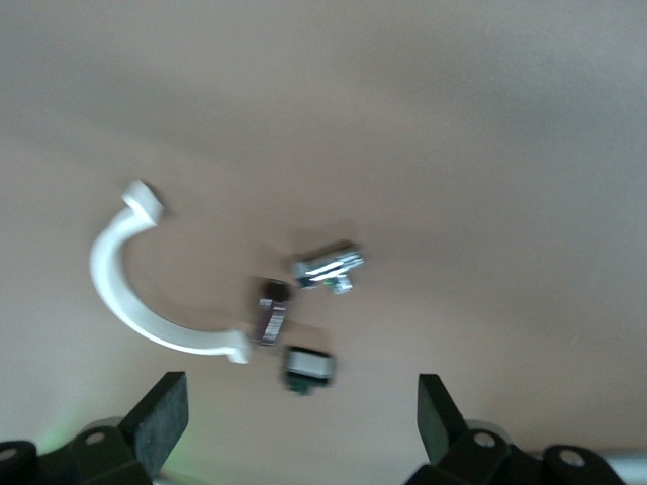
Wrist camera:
Camera-to-point at <507, 389> range? No need to be exact. 44 centimetres
How far away does the point at <193, 437> sit from the point where this was shot? No need to be exact. 52 centimetres
is the camera less than 60 centimetres away from the point at <81, 59>
(Y/N) Y
The point at <481, 98> is how far from the camera? No need to be exact. 27 centimetres
The point at <193, 437> is how far from the point at <281, 221>? No need to be exact. 37 centimetres
Where along the depth axis is the point at <281, 221>, counting from the camera? No need to be exact. 33 centimetres
